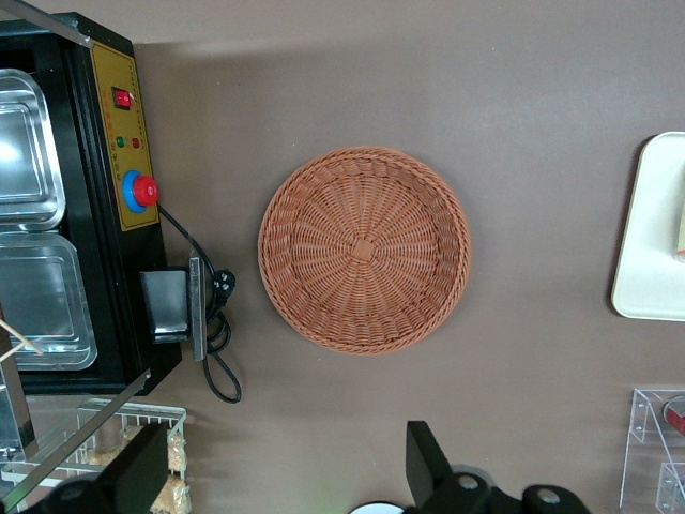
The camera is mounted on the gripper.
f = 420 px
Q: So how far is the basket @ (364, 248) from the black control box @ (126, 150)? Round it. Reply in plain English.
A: Measured in 3D, the distance from the basket @ (364, 248) to the black control box @ (126, 150) is 34 centimeters.
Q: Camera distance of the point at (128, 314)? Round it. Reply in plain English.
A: The camera is separated from the point at (128, 314) by 55 centimeters.
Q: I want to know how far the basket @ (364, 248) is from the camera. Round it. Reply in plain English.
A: The range from the camera to the basket @ (364, 248) is 61 centimeters.
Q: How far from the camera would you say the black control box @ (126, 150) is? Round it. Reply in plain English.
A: The black control box @ (126, 150) sits 54 centimeters from the camera.
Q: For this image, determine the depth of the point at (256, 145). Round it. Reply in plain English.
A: The point at (256, 145) has a depth from the camera of 60 centimeters.
